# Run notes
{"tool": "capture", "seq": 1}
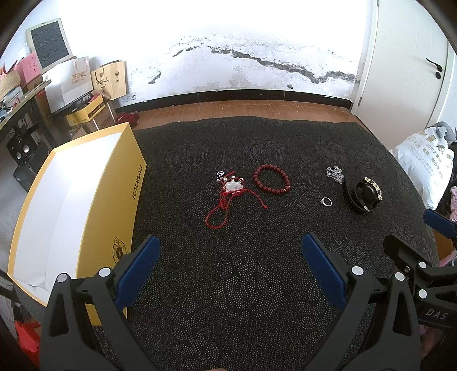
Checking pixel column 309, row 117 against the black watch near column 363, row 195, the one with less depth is the black watch near column 363, row 195.
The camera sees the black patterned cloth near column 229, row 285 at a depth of 19.7 centimeters.
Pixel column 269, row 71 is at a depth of 125.9 centimeters.
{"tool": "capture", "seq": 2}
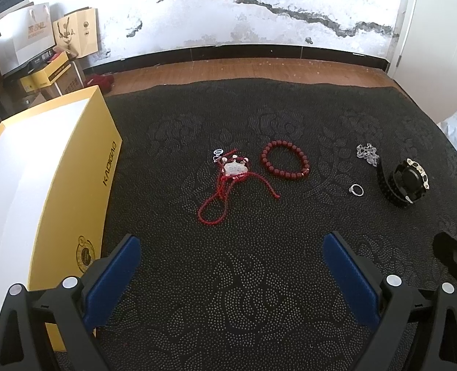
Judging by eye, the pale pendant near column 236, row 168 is 28.1 centimeters from the camera.
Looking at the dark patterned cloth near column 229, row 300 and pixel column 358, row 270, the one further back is the dark patterned cloth near column 229, row 300.
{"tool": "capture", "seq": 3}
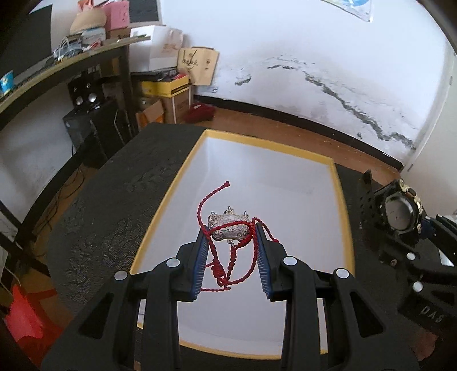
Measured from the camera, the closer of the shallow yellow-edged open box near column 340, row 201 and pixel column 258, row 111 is the shallow yellow-edged open box near column 340, row 201.
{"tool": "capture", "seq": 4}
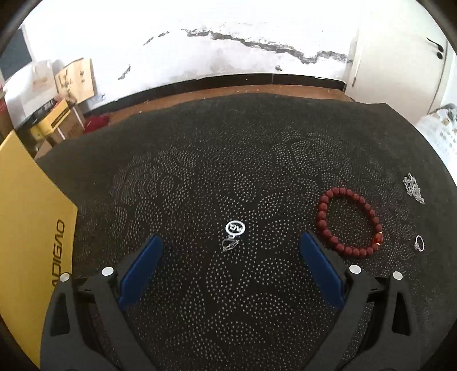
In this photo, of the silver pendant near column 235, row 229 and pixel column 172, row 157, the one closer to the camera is the silver pendant near column 235, row 229.
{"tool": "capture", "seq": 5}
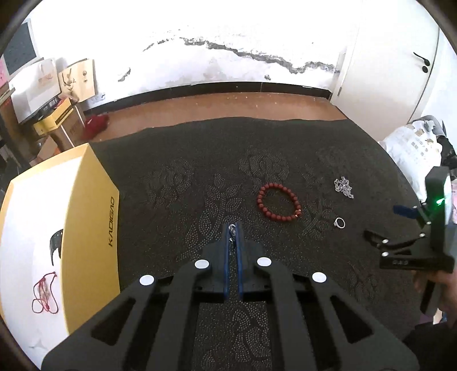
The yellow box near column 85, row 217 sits 13.6 centimeters from the camera.
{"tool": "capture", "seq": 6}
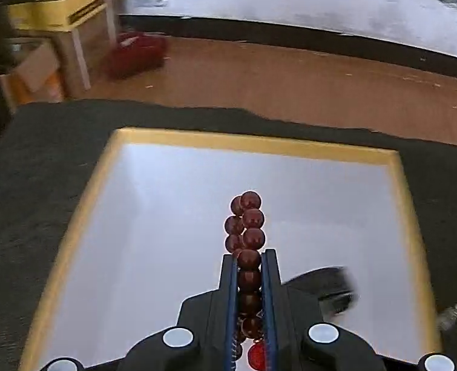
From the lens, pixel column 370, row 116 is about 123.8 centimeters away.
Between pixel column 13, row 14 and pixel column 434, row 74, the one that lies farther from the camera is pixel column 434, row 74.
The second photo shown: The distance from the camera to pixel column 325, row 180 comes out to 27.6 centimeters.
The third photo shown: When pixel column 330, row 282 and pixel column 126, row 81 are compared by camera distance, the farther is pixel column 126, row 81.
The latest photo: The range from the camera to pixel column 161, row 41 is 140.8 centimeters.
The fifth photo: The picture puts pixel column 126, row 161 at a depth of 28.8 centimeters.
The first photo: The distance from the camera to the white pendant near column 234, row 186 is 28.7 centimeters.
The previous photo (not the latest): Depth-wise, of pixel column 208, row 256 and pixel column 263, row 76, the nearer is pixel column 208, row 256.
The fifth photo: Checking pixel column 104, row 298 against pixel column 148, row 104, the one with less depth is pixel column 104, row 298.
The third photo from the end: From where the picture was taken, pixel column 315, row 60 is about 109.1 centimeters away.
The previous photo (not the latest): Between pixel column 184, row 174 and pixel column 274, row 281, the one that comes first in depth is pixel column 274, row 281.
